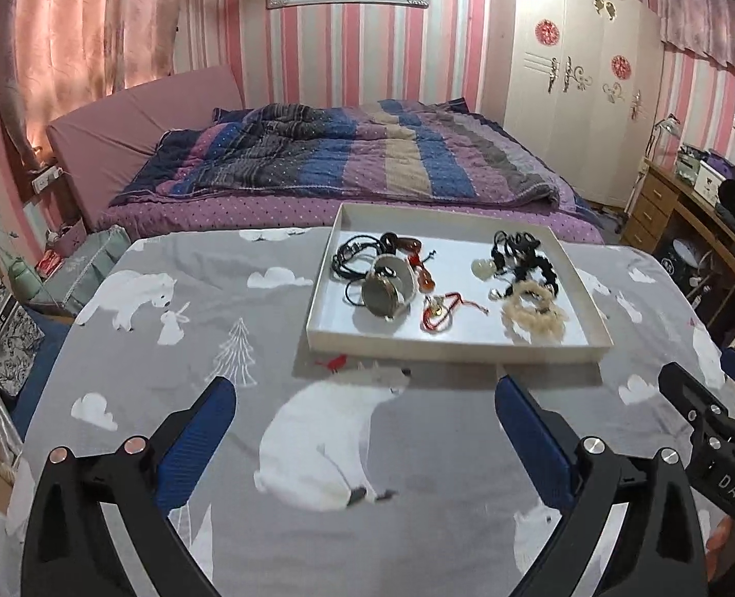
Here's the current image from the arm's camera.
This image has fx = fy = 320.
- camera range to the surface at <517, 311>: 0.333 m
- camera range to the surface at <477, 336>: 0.320 m
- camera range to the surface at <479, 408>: 0.261 m
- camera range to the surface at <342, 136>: 1.475 m
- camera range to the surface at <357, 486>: 0.211 m
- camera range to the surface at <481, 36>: 1.893 m
